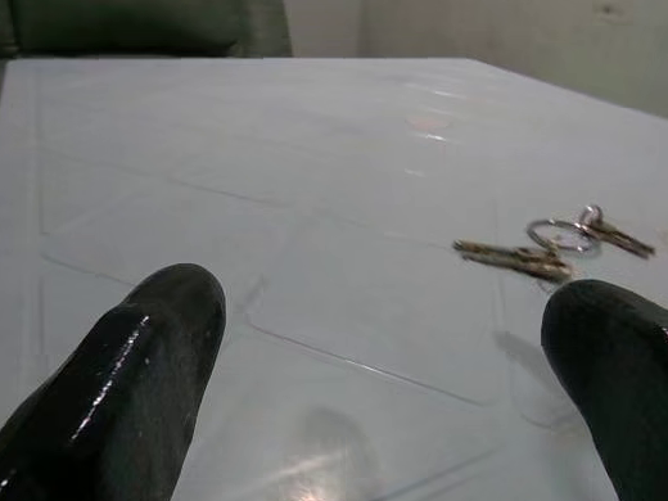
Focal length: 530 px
[request] What's the 3D distance pixel column 666, row 409 to the keys at pixel column 538, row 256? [centimeters]
[reply] About 21.8cm, straight-line.
[request] does the keys at pixel column 538, row 256 sit closer to the lens than pixel column 419, row 163 does
Answer yes or no.
[reply] yes
[request] Please report the distance between the lens and pixel column 398, row 424. [centimeters]
[reply] 17.1cm from the camera.
[request] What is the depth value of pixel column 54, row 254? [centimeters]
[reply] Roughly 25.7cm from the viewpoint.
